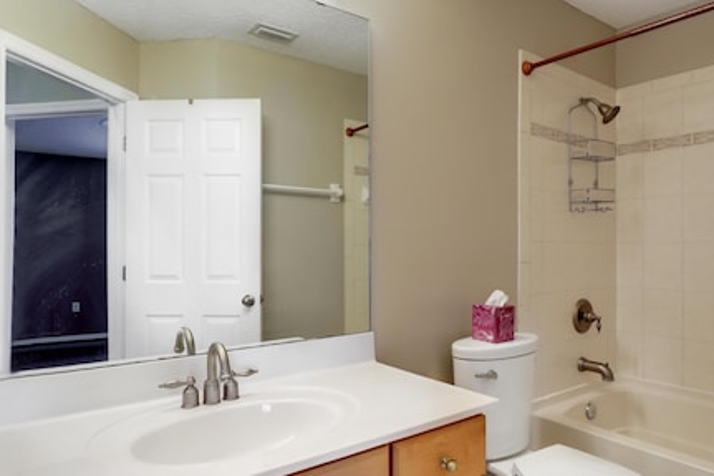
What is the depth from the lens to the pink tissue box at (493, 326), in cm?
173.0
